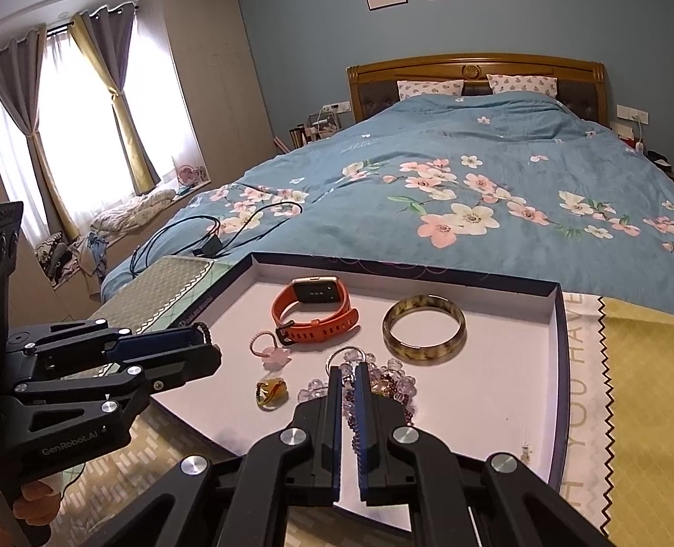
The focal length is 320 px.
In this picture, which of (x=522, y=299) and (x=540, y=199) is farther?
(x=540, y=199)

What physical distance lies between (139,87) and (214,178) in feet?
3.554

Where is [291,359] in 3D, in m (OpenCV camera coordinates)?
(-0.035, 0.066, 0.234)

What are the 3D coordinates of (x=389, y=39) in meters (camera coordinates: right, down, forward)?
(0.361, -1.698, 1.811)

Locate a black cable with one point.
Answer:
[213, 244]

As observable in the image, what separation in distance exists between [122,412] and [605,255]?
0.577 m

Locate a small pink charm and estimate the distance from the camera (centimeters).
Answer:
(273,353), 22.9 centimeters

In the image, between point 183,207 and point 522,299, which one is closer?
point 522,299

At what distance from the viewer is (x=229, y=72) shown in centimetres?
222.9

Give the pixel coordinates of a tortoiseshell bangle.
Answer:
(423, 335)

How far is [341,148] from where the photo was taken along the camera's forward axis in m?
1.218

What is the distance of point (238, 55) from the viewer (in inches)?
88.70

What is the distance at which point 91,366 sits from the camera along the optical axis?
0.456ft

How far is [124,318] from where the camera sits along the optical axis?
0.348m

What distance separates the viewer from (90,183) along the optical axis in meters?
1.796

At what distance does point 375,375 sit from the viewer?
0.195 metres

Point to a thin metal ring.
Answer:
(343, 355)

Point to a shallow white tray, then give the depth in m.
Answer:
[557, 353], 0.165 m

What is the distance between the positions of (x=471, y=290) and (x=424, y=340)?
5.6 centimetres

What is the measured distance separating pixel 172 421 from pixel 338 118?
2.592 metres

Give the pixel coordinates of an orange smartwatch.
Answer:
(315,309)

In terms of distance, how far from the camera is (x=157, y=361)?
13.5cm

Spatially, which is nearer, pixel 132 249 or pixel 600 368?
pixel 600 368
